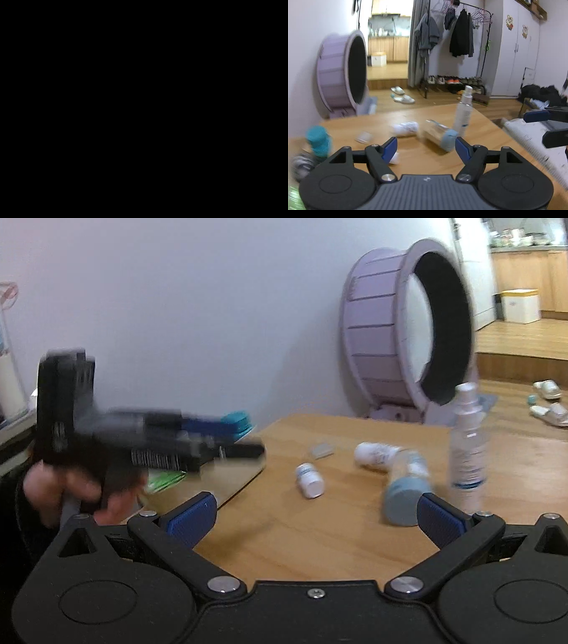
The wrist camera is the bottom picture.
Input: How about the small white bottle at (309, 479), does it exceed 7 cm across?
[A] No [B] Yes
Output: A
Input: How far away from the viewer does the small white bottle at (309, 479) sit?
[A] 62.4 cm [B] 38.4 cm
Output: B
